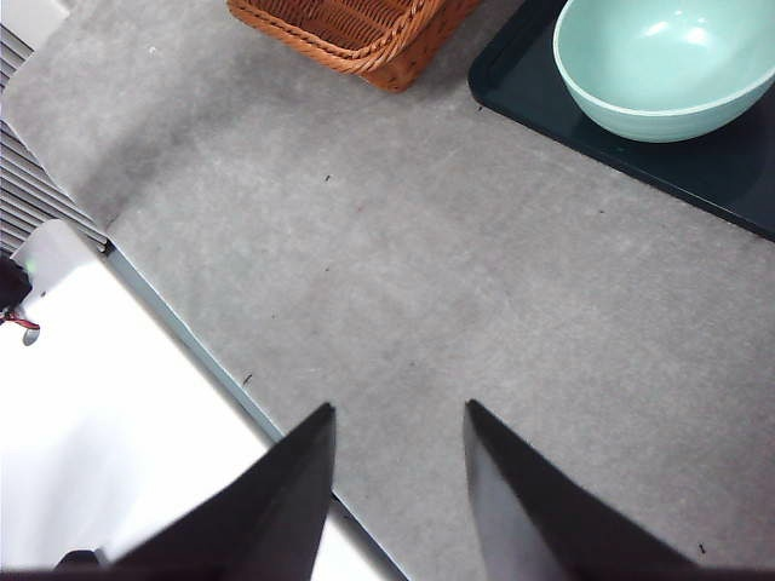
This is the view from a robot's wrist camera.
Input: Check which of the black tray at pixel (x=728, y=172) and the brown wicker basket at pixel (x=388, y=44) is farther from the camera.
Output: the brown wicker basket
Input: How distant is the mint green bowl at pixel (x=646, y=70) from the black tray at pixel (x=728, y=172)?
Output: 8.8 centimeters
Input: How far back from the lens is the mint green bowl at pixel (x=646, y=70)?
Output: 34.4 centimeters
